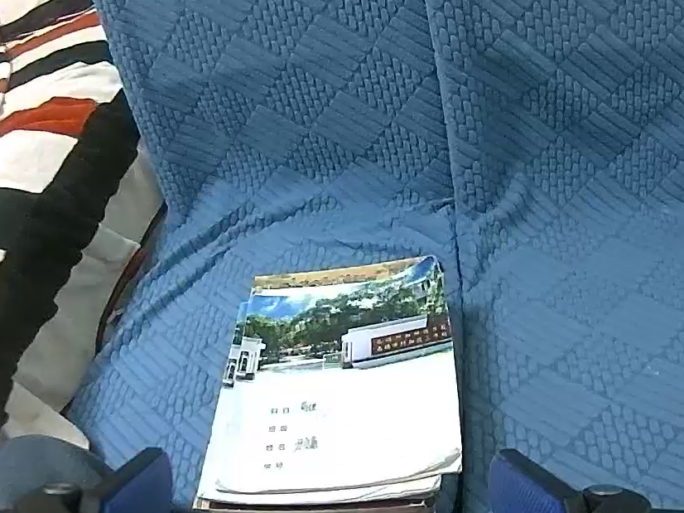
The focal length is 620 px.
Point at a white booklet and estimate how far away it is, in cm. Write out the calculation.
Position in the image: (337, 407)
Endpoints: (220, 394), (455, 373)
Span in the image = √((455 − 220)² + (394 − 373)²) = 236 px
Real span ≈ 17.3 cm
Distance = focal length × real span / span in the image = 620 × 17.3 / 236 = 45.4 cm
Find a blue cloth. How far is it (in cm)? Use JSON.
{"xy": [488, 36], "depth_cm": 48.1}
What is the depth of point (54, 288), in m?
0.551
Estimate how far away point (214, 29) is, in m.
0.557
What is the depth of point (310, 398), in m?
0.438
